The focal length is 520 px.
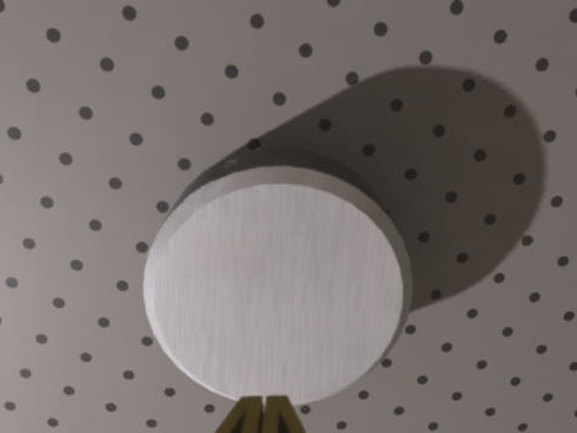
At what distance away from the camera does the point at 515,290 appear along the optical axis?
7.94 inches

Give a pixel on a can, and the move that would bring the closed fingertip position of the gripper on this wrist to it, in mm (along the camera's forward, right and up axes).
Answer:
(278,277), offset (45, 2, 25)

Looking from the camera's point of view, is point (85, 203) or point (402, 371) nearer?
point (85, 203)

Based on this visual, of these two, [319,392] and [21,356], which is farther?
[21,356]

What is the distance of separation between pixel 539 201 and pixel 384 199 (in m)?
0.058

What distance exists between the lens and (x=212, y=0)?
0.165 m

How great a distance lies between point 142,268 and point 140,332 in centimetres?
2.7

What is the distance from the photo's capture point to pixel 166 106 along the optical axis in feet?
0.578

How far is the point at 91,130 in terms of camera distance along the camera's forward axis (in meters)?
0.179

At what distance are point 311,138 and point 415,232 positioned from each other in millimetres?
53

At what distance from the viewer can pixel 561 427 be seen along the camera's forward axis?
8.87 inches

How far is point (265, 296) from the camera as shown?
0.530 feet

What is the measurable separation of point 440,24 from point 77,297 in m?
0.162

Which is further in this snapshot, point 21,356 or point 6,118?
point 21,356

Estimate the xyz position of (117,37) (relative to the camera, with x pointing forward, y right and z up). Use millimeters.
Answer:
(169, -54, 57)

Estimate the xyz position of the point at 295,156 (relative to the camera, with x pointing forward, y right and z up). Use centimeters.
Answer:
(16.4, 0.2, 1.9)

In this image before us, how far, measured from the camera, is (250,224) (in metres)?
0.153

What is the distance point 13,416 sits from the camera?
0.218m
